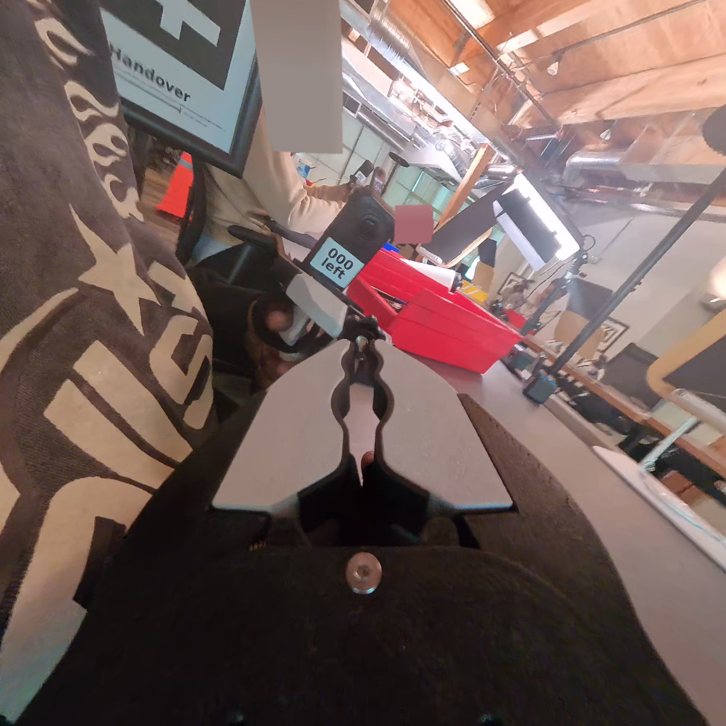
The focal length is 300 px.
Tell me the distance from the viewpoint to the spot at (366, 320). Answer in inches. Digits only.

5.9

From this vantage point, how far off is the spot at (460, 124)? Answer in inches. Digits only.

177.7

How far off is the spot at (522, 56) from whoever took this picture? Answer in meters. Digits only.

3.885

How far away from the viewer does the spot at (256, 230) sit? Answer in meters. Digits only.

0.979

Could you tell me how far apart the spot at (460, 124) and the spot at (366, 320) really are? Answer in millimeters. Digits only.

5785

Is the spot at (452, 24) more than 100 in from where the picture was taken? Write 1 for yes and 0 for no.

1

